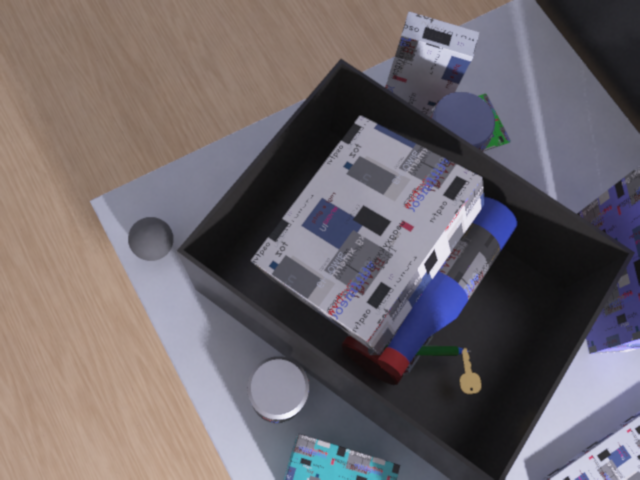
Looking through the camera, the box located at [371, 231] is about 662 mm away.
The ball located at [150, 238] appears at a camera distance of 782 mm.
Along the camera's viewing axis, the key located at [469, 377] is 752 mm out.
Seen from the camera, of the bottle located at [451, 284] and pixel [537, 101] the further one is pixel [537, 101].
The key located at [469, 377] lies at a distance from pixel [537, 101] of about 446 mm.
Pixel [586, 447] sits 795 mm from the camera.
